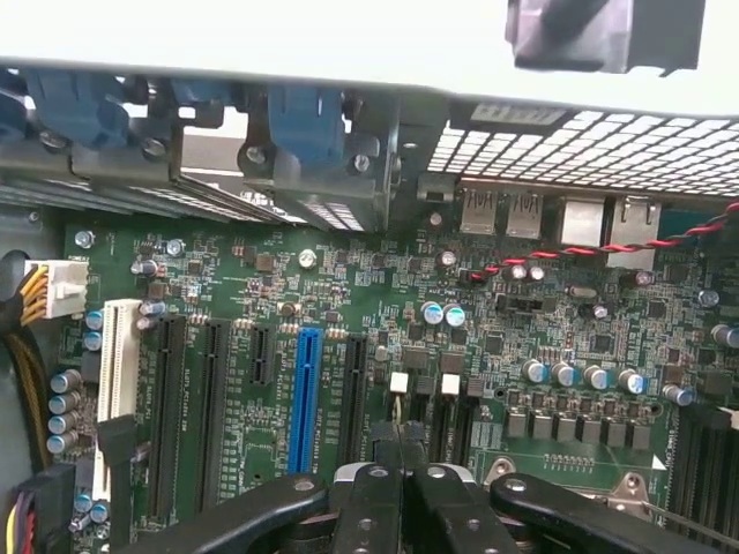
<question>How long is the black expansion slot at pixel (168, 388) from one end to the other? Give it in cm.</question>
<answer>approximately 8.9 cm</answer>
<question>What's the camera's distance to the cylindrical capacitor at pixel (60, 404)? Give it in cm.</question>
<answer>approximately 19.7 cm</answer>
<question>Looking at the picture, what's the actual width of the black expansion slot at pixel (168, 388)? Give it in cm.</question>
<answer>approximately 1.2 cm</answer>
